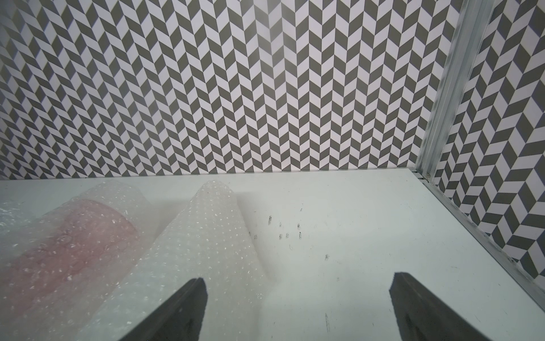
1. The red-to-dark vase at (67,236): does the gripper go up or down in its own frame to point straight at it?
down
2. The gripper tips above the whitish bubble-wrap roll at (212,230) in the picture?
no
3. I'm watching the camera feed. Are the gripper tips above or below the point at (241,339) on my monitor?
above
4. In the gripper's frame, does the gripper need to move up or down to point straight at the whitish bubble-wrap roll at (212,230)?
down
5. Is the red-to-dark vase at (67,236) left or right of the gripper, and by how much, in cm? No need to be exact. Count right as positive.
-26
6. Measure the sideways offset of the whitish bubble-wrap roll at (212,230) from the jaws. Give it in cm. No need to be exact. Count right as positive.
-8
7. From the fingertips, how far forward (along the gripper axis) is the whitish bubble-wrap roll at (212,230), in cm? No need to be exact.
11
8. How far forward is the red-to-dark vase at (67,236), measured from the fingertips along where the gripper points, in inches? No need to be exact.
4
